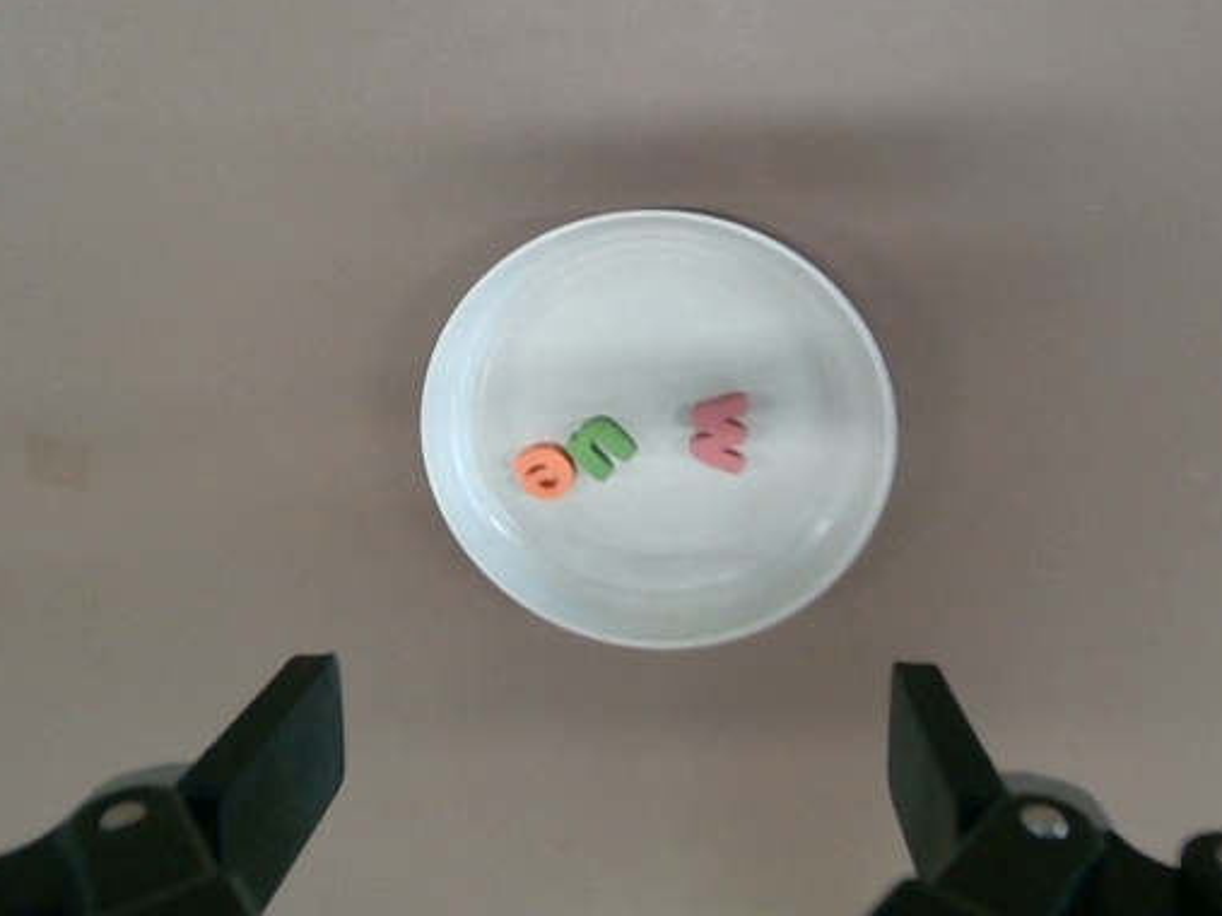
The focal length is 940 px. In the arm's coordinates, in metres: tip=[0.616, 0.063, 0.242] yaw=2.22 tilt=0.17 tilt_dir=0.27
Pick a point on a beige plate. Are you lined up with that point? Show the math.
Beige plate: at (632, 302)
Going straight down, the gripper lands at: (691, 324)
Error right in the image ~ -0.024 m
Error up in the image ~ 0.010 m
Image right, in the arm's axes = (cos(yaw), sin(yaw)) = (cos(2.22), sin(2.22)) = (-0.605, 0.797)
Image up, in the arm's axes = (-sin(yaw), cos(yaw)) = (-0.797, -0.605)
Move = error right * image right + error up * image up = -0.024 * (-0.605, 0.797) + 0.010 * (-0.797, -0.605) = (0.007, -0.025) m
New position = tip + move = (0.616, 0.063) + (0.007, -0.025) = (0.623, 0.038) m
Distance to move = sqrt(0.007**2 + (-0.025)**2) = 0.026 m
Lined up (within 0.02 m)? 0.026 >= 0.02, so no
